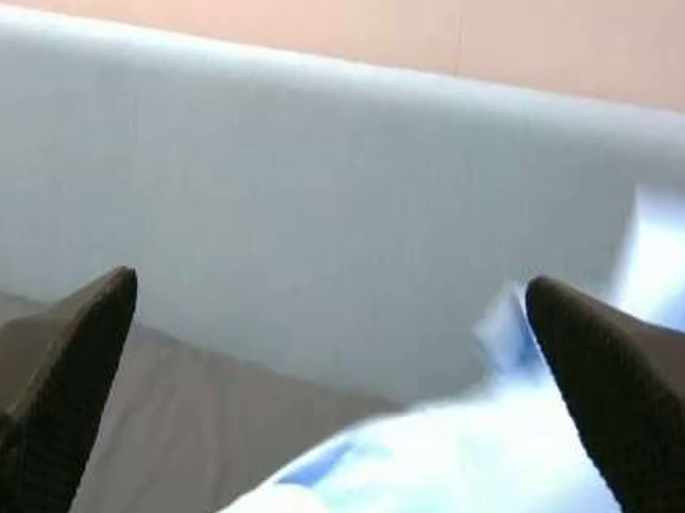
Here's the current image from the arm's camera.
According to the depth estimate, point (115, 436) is 540 mm from the camera.
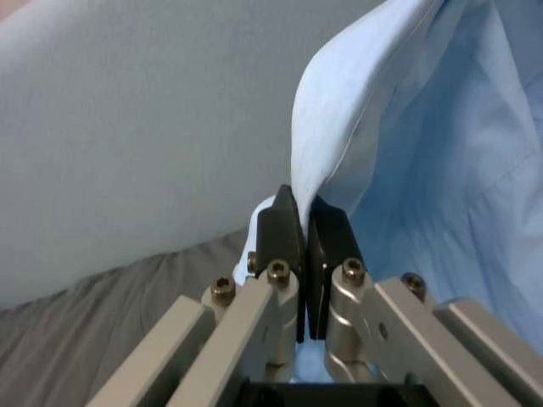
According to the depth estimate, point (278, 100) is 430 mm from the camera.
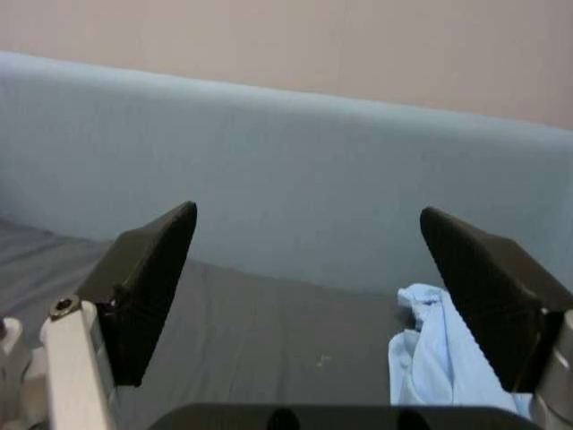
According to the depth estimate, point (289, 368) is 487 mm from the camera.
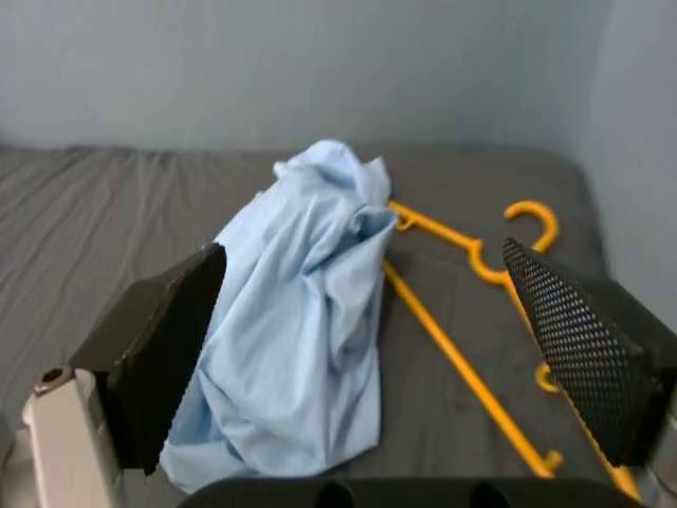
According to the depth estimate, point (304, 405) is 299 mm from the camera.
